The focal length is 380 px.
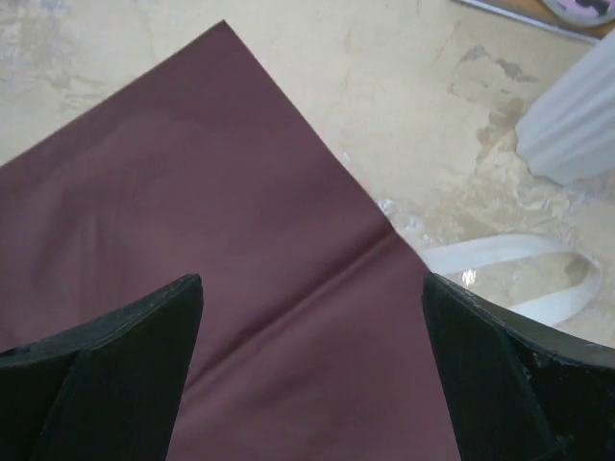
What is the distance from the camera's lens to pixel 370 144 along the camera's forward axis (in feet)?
1.148

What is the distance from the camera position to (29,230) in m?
0.352

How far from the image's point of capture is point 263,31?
1.220 feet

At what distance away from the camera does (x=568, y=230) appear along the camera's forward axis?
0.330 m

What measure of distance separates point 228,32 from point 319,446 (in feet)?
1.297

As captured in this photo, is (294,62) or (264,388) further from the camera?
(294,62)

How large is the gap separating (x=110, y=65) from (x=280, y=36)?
0.568ft

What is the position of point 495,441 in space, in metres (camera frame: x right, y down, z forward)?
(0.043, 0.049, 0.089)

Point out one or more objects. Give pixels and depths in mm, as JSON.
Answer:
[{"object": "vase", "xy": [575, 127], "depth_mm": 264}]

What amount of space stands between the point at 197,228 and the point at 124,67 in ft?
0.600

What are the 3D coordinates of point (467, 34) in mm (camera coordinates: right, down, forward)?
(147, -195, 361)

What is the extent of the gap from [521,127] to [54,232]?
1.441 ft

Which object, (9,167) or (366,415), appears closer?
(366,415)

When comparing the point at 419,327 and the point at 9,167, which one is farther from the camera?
the point at 9,167

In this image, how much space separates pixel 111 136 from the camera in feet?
1.188

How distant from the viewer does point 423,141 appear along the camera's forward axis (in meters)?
0.348

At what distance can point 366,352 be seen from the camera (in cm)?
32.3

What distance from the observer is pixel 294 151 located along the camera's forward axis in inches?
13.87
